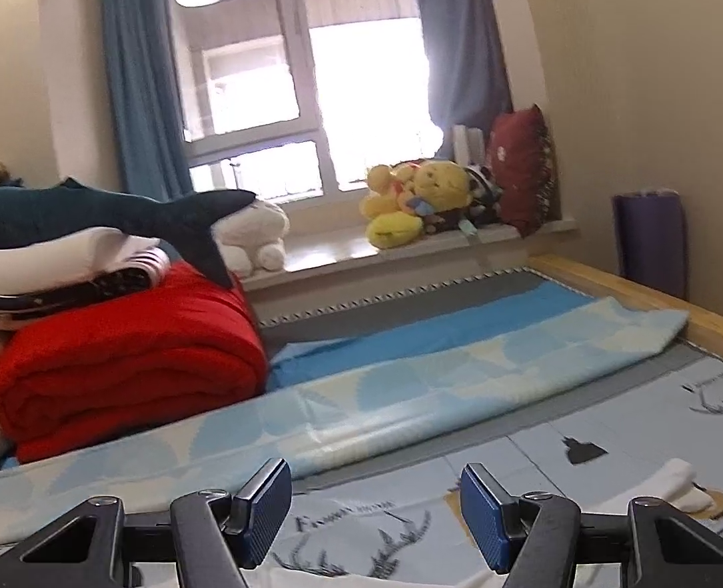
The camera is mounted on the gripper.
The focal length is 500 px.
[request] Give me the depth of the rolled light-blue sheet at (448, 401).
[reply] 761 millimeters
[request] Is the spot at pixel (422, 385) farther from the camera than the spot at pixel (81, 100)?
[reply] No
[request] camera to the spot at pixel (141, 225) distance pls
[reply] 977 millimeters
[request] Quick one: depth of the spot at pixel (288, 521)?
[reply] 561 millimeters
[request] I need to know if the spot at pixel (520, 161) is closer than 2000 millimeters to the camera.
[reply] Yes
